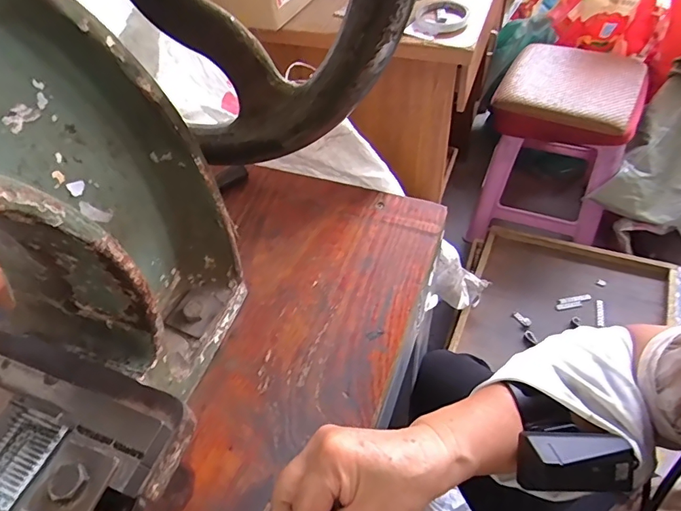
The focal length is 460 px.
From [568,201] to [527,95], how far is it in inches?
23.36

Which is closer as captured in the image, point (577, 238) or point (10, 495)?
point (10, 495)

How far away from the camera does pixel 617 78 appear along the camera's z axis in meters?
1.072

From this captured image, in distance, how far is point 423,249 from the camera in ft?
1.535

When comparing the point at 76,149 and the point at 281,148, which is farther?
the point at 281,148

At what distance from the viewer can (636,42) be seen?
4.356 ft

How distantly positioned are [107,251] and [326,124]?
0.540ft

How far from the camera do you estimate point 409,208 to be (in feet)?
1.654

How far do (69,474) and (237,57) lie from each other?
279mm

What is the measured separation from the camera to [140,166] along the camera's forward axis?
1.163ft

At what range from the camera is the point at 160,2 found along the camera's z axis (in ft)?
0.994

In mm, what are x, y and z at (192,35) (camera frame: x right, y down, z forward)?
(-102, -152, 314)

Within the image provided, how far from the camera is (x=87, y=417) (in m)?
0.281

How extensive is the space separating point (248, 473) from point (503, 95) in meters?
1.043

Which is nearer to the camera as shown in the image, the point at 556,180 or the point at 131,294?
the point at 131,294

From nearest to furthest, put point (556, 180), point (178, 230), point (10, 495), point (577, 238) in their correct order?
point (10, 495)
point (178, 230)
point (577, 238)
point (556, 180)

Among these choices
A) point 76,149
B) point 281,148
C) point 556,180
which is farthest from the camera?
point 556,180

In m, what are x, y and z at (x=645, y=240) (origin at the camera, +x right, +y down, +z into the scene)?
(0.789, -0.040, 1.177)

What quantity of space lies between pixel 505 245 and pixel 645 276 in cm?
31.4

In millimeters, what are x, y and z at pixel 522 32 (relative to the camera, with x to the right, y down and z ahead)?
(585, -718, 1467)

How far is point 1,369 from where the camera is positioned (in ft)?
1.009

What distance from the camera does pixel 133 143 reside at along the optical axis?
1.120 feet

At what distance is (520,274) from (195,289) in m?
0.878
